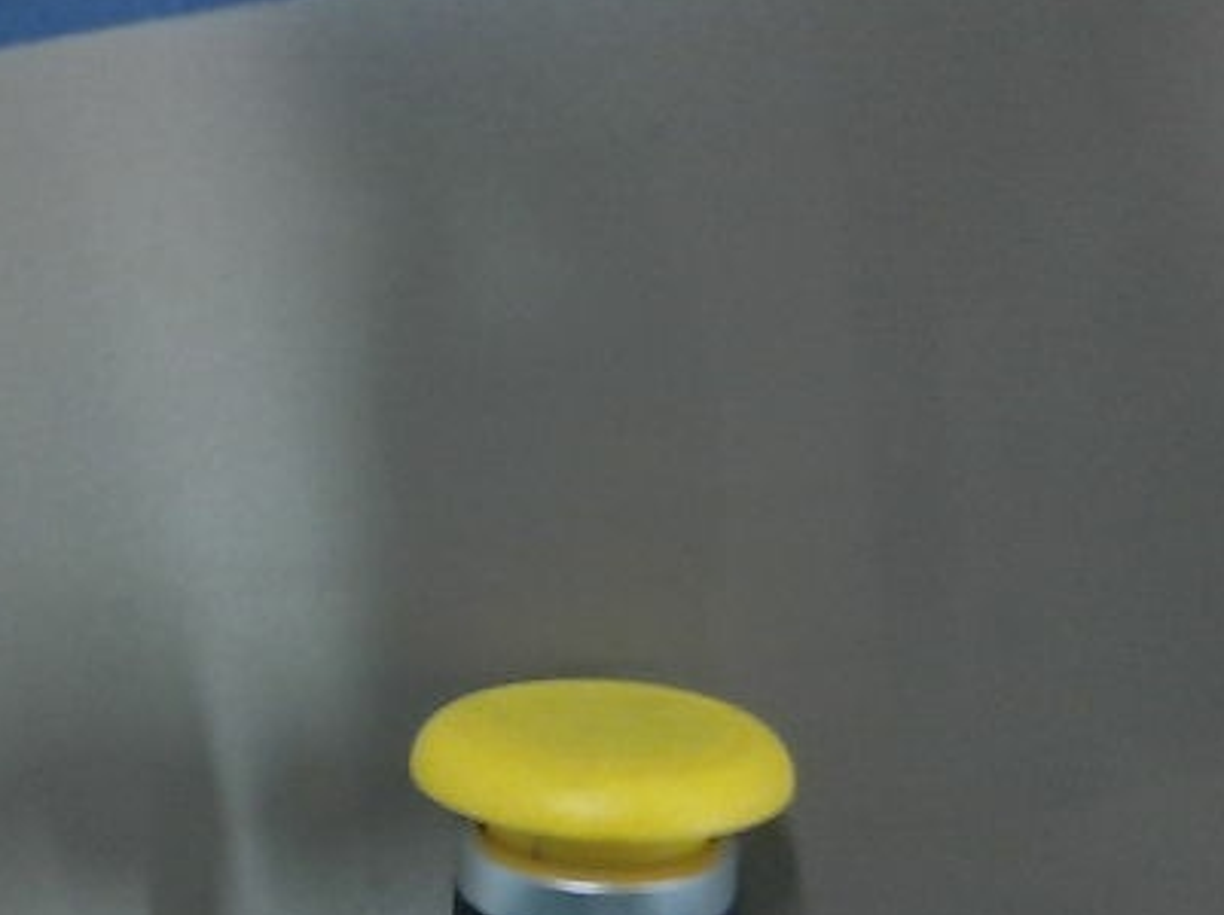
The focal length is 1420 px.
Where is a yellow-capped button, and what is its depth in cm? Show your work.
Location: (630, 767)
Endpoints: (413, 771), (792, 771)
Size in pixels = 792 - 413 = 379 px
Real size ≈ 3.9 cm
Distance from the camera = focal length · real size / size in pixels = 1420 · 3.9 / 379 = 14.6 cm
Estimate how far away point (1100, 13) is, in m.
0.164
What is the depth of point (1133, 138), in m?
0.165
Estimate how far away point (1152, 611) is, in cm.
17.0
